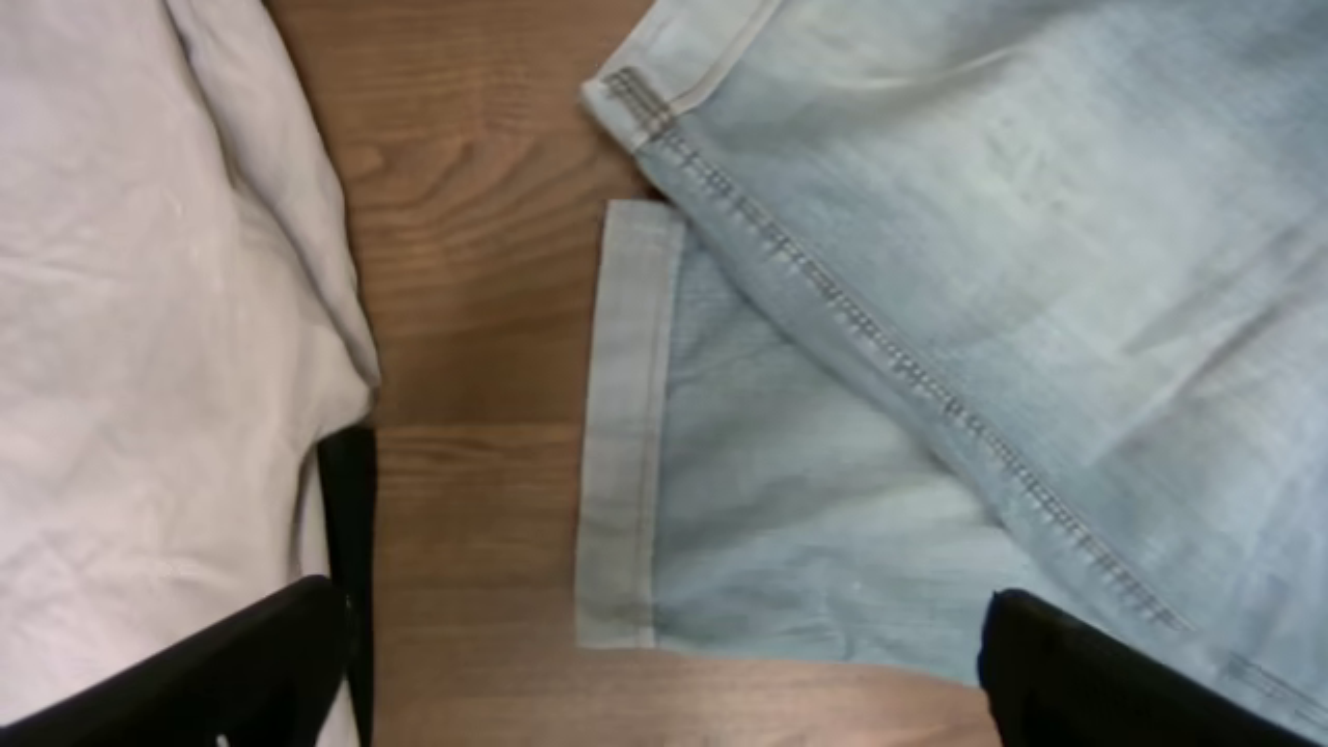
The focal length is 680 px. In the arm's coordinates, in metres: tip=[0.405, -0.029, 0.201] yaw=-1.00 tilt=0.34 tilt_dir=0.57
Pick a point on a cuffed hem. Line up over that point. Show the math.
Cuffed hem: pixel (621, 416)
Going straight down, the gripper lands at: (664, 398)
Gap right in the image ≈ -0.019 m
Gap up in the image ≈ -0.008 m
Image right, in the arm's axes = (cos(yaw), sin(yaw)) = (cos(-1.00), sin(-1.00)) = (0.540, -0.841)
Image up, in the arm's axes = (-sin(yaw), cos(yaw)) = (0.841, 0.540)
Move = gap right · image right + gap up · image up = -0.019 · (0.540, -0.841) + (-0.008) · (0.841, 0.540) = (-0.017, 0.012) m
New position = tip + move = (0.405, -0.029) + (-0.017, 0.012) = (0.388, -0.017) m
Distance to move = √((-0.017)² + 0.012²) = 0.021 m
Lined up before the move (within 0.02 m)? 0.021 ≥ 0.02, so no
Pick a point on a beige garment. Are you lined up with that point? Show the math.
Beige garment: pixel (144, 270)
Going straight down, the gripper lands at: (664, 398)
Gap right in the image ≈ -0.204 m
Gap up in the image ≈ 0.055 m
Image right, in the arm's axes = (cos(yaw), sin(yaw)) = (cos(-1.00), sin(-1.00)) = (0.540, -0.841)
Image up, in the arm's axes = (-sin(yaw), cos(yaw)) = (0.841, 0.540)
Move = gap right · image right + gap up · image up = -0.204 · (0.540, -0.841) + 0.055 · (0.841, 0.540) = (-0.064, 0.201) m
New position = tip + move = (0.405, -0.029) + (-0.064, 0.201) = (0.341, 0.172) m
Distance to move = √((-0.064)² + 0.201²) = 0.211 m
Lined up (within 0.02 m)? 0.211 ≥ 0.02, so no
